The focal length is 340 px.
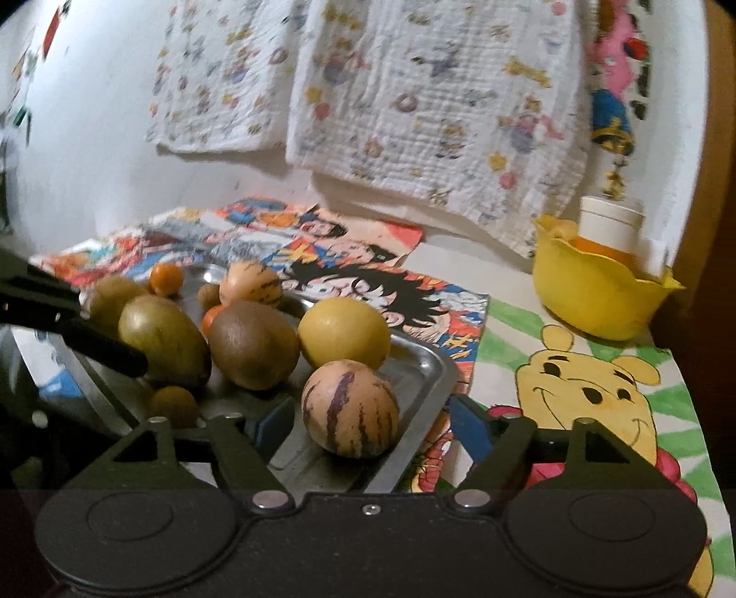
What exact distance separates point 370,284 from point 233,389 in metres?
0.209

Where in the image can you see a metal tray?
(428, 368)

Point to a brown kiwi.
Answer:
(253, 343)

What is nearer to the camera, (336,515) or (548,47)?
(336,515)

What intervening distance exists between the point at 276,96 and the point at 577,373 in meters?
0.625

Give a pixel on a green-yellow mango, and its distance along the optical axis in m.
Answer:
[163,338], 0.174 m

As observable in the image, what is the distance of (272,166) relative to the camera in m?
0.609

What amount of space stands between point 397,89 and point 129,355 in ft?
1.636

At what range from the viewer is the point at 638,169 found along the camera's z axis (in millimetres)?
363

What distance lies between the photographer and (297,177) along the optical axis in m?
0.599

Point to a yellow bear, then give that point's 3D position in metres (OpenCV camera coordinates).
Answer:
(594, 387), at (0.203, 0.064, 0.264)

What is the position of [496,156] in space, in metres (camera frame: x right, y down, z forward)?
(0.175, -0.229, 0.428)

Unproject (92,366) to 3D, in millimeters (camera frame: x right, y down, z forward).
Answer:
(-205, 36, 188)

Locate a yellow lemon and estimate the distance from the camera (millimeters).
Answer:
(344, 332), 207 millimeters

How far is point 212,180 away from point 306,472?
72.9cm

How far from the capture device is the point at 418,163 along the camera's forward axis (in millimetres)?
482

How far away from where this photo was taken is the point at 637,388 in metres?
0.261

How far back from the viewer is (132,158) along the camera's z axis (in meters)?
0.760

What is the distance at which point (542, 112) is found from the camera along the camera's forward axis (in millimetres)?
367

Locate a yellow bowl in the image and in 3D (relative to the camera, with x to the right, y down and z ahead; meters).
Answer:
(594,295), at (0.230, -0.024, 0.304)

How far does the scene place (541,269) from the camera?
374mm

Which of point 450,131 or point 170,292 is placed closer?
point 170,292

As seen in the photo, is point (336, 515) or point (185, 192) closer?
point (336, 515)
